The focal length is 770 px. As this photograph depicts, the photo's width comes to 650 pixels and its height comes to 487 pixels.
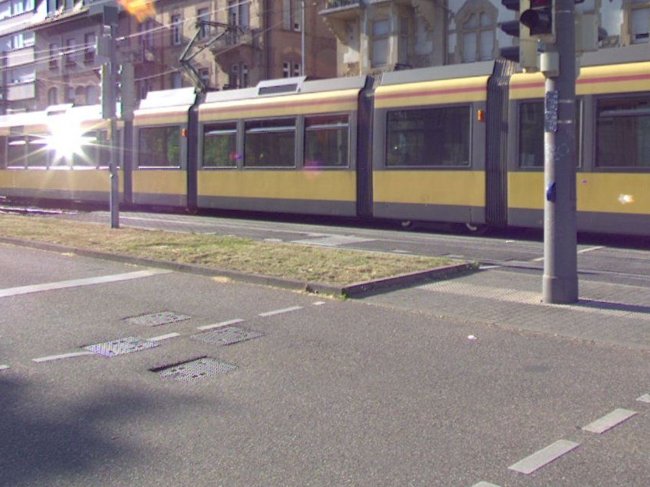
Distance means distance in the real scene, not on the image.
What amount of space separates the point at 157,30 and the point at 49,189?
24.5 meters

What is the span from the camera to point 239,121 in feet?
64.6

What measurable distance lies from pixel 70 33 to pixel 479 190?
167 ft

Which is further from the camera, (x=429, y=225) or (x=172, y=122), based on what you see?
(x=172, y=122)

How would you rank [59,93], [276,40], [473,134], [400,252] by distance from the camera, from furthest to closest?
[59,93]
[276,40]
[473,134]
[400,252]

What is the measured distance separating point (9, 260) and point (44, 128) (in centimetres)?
1618

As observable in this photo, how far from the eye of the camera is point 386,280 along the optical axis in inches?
350

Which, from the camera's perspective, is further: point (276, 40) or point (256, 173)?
point (276, 40)

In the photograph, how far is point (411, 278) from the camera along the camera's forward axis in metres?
9.15

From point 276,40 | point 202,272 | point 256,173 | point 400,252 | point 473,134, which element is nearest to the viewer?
point 202,272

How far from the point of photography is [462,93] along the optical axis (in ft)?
47.1

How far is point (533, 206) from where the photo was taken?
1342 centimetres

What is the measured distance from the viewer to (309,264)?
10096mm

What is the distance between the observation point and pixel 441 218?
1493 cm

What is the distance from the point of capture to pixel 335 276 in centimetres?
922

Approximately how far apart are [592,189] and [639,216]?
0.93 metres

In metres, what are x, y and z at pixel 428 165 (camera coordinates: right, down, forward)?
(2.06, -1.50, 15.13)

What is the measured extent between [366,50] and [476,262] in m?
25.7

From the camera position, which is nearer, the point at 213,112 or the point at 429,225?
the point at 429,225

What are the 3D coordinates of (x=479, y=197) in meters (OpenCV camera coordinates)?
(2.90, -0.84, 14.23)

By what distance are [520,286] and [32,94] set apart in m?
61.3

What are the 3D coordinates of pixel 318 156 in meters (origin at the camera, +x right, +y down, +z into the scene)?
(-0.15, -1.93, 17.46)

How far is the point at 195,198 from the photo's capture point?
832 inches
